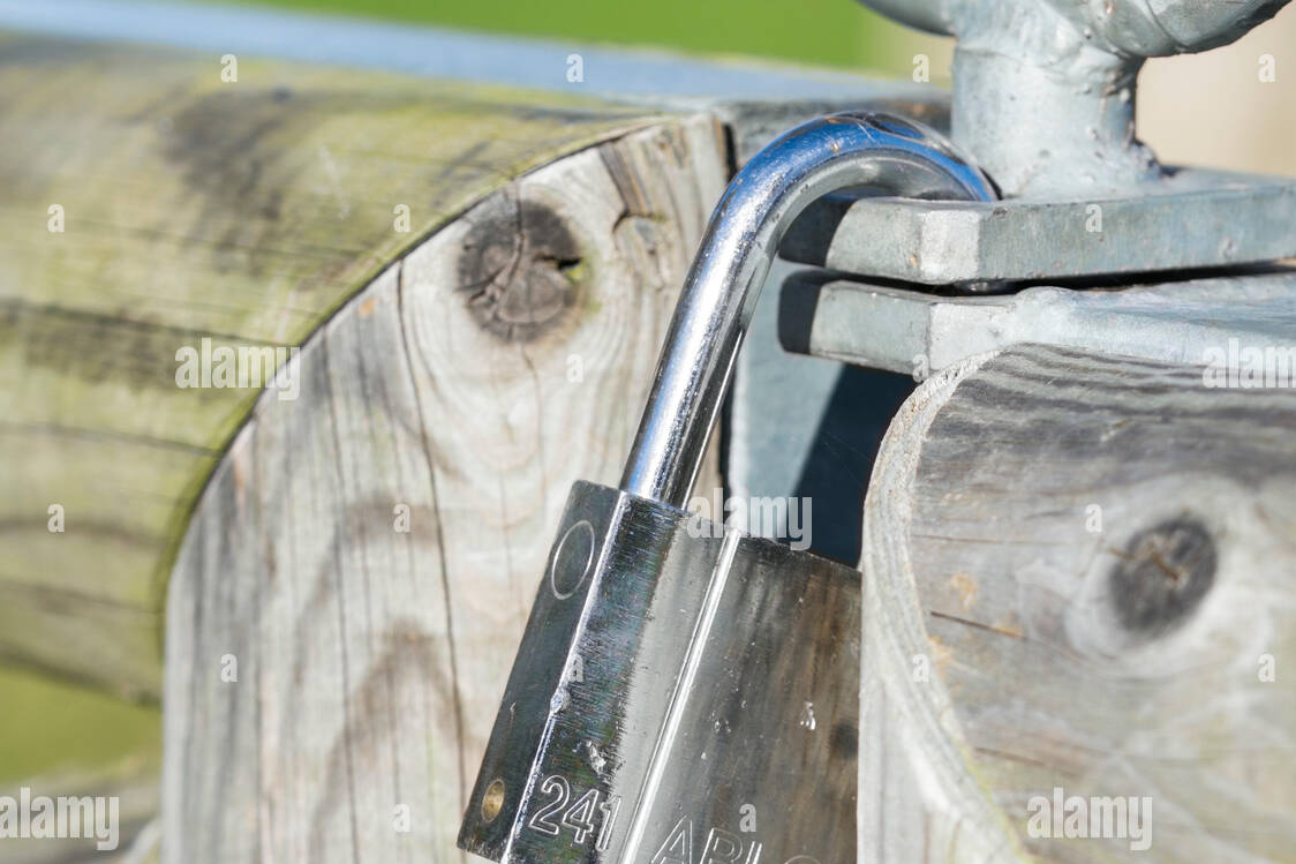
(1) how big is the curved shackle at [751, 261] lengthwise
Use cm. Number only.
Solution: 5.6
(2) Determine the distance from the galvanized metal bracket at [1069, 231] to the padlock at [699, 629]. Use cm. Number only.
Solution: 6.8
